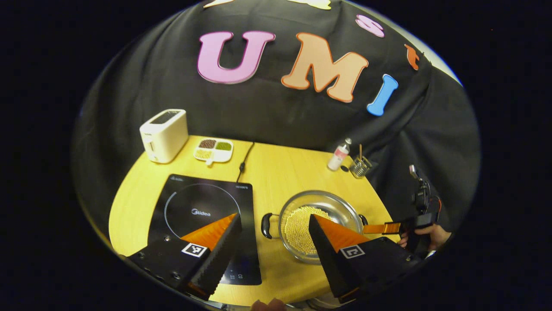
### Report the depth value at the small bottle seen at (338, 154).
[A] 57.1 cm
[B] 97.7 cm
A

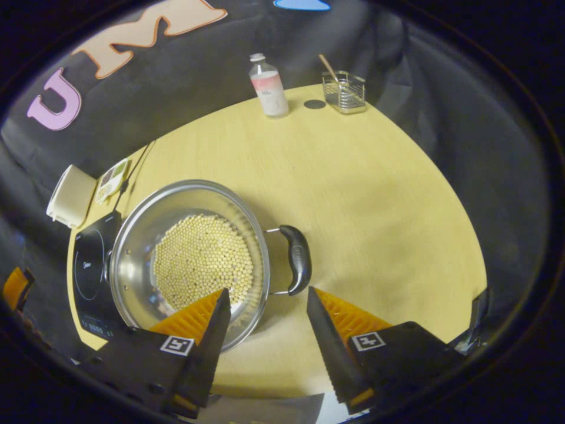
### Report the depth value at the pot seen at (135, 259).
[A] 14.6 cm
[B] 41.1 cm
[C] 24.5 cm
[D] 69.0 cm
C

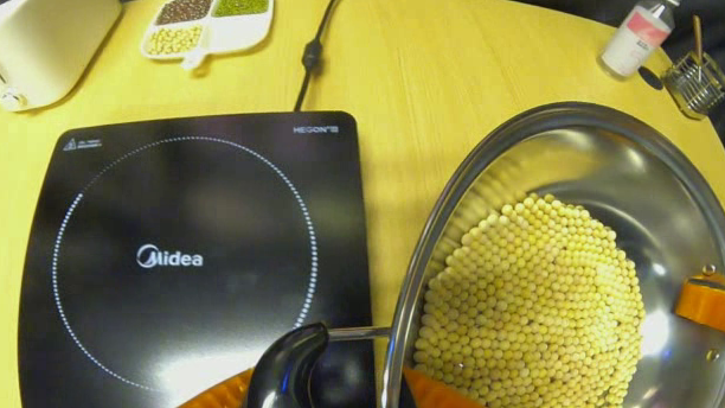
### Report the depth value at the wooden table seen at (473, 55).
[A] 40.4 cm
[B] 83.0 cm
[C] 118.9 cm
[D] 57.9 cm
A

